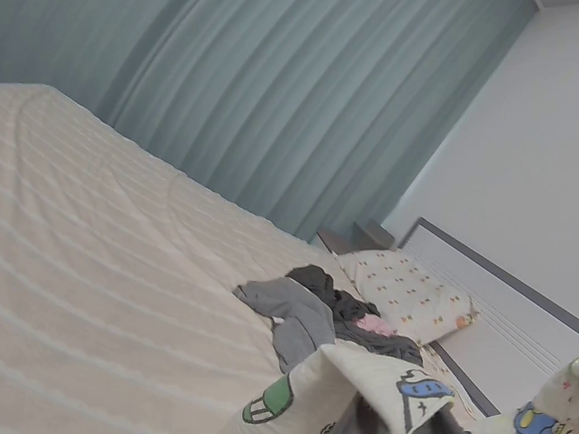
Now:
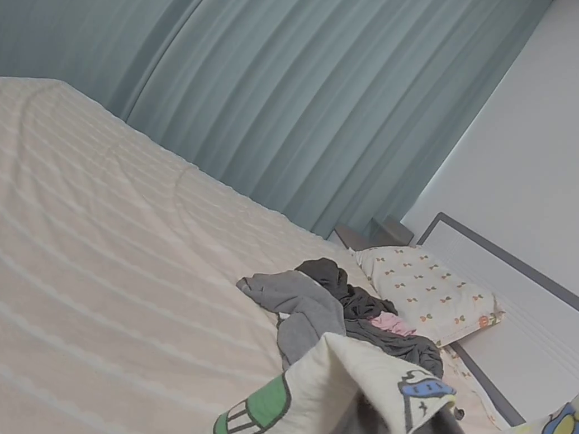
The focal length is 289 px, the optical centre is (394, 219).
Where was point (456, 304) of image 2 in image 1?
[435, 305]
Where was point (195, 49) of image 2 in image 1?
[183, 56]
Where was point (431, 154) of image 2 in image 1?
[412, 160]
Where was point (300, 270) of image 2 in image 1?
[290, 276]
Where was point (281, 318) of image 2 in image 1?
[276, 322]
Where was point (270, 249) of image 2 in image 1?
[259, 256]
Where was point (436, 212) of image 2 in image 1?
[416, 217]
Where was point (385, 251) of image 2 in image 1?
[367, 255]
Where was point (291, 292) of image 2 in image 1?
[283, 298]
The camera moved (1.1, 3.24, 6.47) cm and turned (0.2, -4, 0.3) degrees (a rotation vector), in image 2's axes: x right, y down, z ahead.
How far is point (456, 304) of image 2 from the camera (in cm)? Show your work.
Match in image 1: (435, 305)
Lens distortion: small
Corrected for the turn = (435, 305) rotated by (-0.2, 4, -0.3) degrees = (456, 307)
Parallax in y = 307 − 304 = 3 px, too small to triangulate
Estimated depth ≈ 104.0 cm
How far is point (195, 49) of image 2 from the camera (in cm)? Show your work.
Match in image 1: (183, 56)
Lens distortion: too large to triangulate
Estimated depth ≈ 108.5 cm
